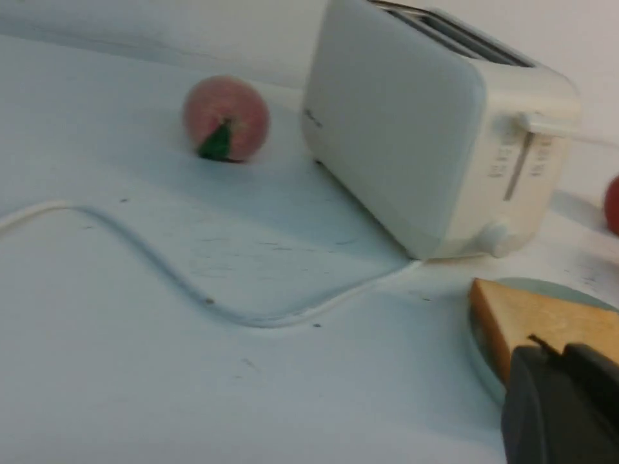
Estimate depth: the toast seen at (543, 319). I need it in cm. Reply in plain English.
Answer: In camera coordinates, the toast seen at (543, 319) has a depth of 38.4 cm.
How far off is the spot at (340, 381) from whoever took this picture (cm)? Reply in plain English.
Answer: In this image, the depth of the spot at (340, 381) is roughly 33.4 cm.
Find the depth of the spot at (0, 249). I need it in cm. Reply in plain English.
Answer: The range from the camera to the spot at (0, 249) is 35.0 cm.
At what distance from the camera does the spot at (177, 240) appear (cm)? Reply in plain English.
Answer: Seen from the camera, the spot at (177, 240) lies at a depth of 40.6 cm.
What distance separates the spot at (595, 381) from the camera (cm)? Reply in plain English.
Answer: Looking through the camera, the spot at (595, 381) is about 9.8 cm away.
